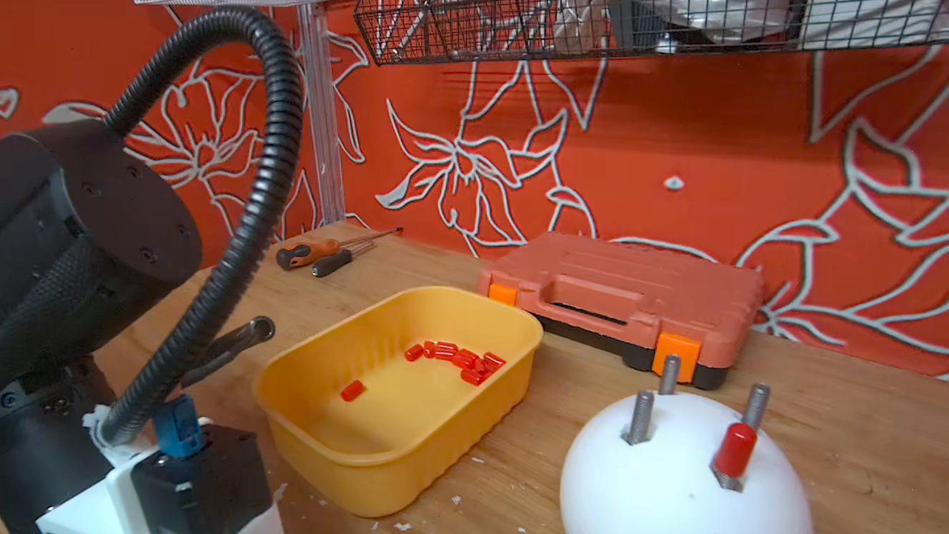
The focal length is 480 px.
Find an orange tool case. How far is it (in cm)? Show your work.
Pixel: (648, 304)
Endpoints: (500, 259), (746, 335)
Apparent span = √((746 − 500)² + (335 − 259)²) = 257 px
Actual span ≈ 26.4 cm
Depth = focal length × actual span ÷ apparent span = 480 × 26.4 ÷ 257 = 49.3 cm
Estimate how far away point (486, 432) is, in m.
0.411
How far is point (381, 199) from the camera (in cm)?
92.8
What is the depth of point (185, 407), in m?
0.157
